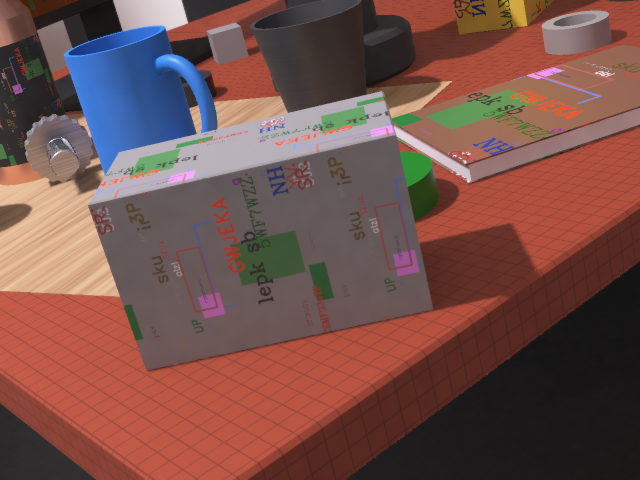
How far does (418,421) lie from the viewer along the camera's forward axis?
1.234 ft

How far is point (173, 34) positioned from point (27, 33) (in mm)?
523

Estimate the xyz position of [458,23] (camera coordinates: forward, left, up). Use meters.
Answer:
(0.843, -0.122, 0.190)

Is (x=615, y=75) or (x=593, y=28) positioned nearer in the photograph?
(x=615, y=75)

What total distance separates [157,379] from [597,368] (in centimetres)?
147.0

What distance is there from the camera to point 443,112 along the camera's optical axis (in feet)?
2.00

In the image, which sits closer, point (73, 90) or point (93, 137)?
point (93, 137)

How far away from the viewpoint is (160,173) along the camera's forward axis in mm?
393

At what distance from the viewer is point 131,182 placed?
391 millimetres

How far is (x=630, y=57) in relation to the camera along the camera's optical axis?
0.62 m

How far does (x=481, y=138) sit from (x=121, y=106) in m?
0.23

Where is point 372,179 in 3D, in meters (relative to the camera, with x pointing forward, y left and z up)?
(0.377, -0.021, 0.024)

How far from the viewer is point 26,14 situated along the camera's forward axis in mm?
712

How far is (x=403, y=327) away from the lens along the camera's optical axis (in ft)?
1.29

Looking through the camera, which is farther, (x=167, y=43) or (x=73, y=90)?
(x=73, y=90)

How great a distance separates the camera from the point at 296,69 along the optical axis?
2.186 ft

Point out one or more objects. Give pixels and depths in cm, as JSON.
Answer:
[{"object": "block", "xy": [227, 43], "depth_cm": 97.0}, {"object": "box", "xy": [262, 232], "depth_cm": 38.5}]

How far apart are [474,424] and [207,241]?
1.37 meters
